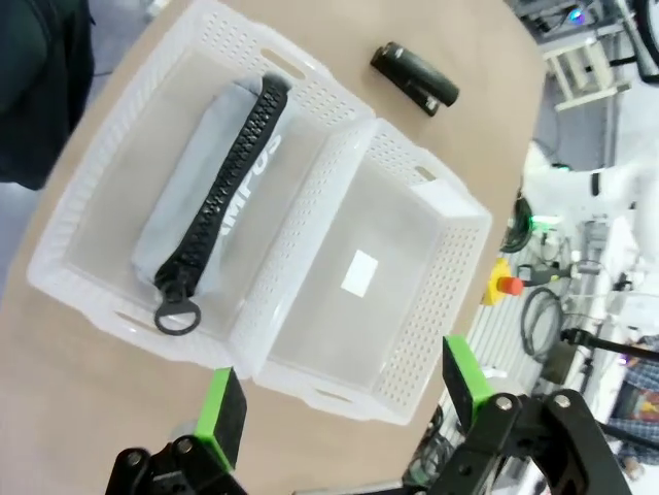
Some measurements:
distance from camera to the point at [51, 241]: 240 millimetres.
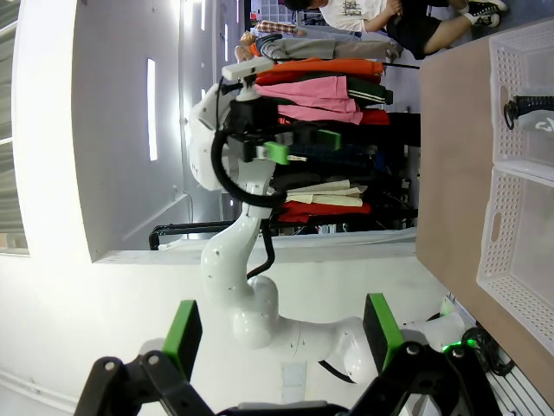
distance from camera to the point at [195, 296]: 1875 millimetres.
